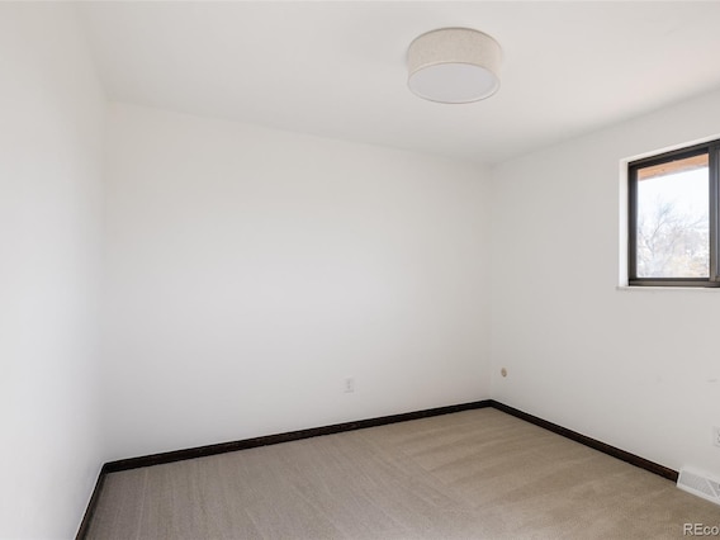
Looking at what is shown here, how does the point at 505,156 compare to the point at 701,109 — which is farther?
the point at 505,156

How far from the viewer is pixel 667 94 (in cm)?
260

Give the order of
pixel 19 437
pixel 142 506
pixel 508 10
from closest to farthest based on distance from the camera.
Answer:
1. pixel 19 437
2. pixel 508 10
3. pixel 142 506

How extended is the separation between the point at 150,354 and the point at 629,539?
2.99 m

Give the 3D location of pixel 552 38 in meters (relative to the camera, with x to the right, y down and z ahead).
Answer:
(0.93, -1.13, 2.03)

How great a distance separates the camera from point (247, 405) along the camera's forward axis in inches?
124

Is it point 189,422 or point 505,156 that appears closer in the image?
point 189,422

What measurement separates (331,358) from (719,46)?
121 inches

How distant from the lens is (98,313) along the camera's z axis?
2595mm

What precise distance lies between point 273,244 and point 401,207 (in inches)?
49.8

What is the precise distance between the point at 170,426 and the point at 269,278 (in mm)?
1245

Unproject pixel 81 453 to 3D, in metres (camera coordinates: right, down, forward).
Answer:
(-1.40, 0.92, 2.10)

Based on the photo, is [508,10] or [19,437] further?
[508,10]

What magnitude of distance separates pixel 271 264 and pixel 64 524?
1.95 metres

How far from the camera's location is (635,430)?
295cm

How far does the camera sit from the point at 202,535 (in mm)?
2093

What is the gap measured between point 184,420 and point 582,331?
3.11 metres

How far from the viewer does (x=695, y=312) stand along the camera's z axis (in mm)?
2639

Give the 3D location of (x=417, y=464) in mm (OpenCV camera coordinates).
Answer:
(399, 1348, 2885)

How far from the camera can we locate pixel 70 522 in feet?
6.16

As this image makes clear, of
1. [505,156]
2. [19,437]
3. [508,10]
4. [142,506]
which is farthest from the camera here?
[505,156]

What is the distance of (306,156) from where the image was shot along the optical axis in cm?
339

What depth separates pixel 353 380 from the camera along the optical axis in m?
3.57
